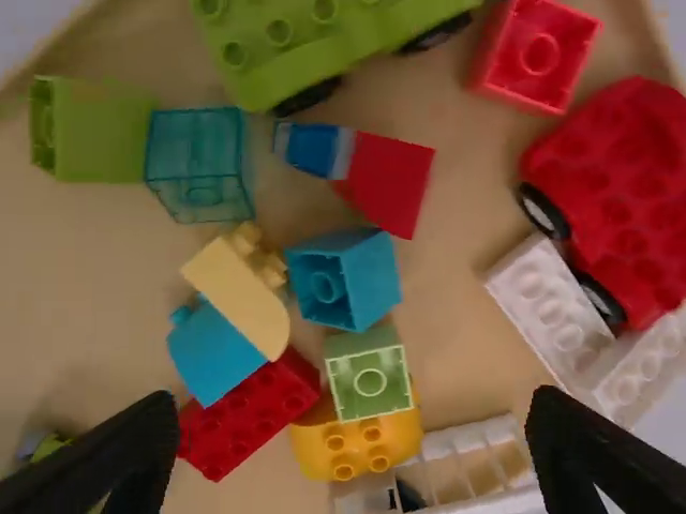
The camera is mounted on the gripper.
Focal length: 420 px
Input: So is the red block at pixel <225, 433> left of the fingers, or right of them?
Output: left
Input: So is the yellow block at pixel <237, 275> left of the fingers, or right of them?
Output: left
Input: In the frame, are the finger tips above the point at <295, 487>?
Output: yes
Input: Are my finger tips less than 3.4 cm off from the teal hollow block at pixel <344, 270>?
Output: no
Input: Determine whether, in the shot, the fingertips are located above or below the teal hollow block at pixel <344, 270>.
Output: below
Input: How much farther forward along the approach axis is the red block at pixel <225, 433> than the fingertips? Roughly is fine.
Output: roughly 6 cm
